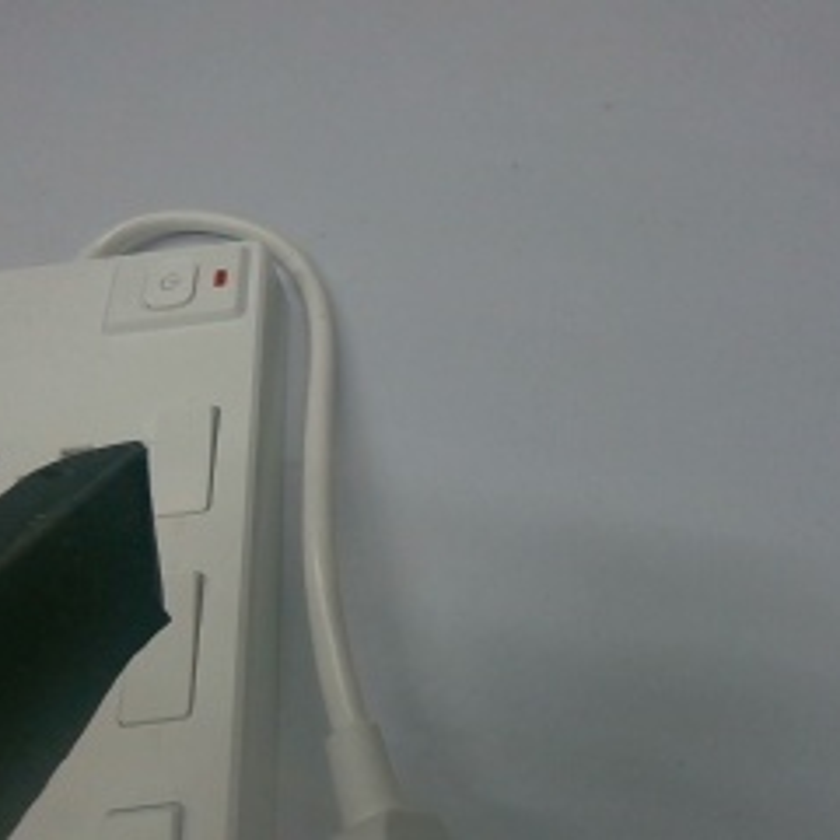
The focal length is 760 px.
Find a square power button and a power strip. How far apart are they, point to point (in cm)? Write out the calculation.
Square power button: pixel (176, 288), depth ≈ 20.8 cm
Power strip: pixel (120, 348), depth ≈ 19.9 cm
Offset across the image ≈ 2.1 cm
Depth offset = 20.8 − 19.9 = 0.9 cm
Straight-line distance = √(offset across the image² + depth offset²) = √(2.1² + 0.9²) = 2.3 cm
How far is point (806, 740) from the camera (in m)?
0.157
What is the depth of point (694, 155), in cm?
27.5
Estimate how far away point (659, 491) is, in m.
0.194
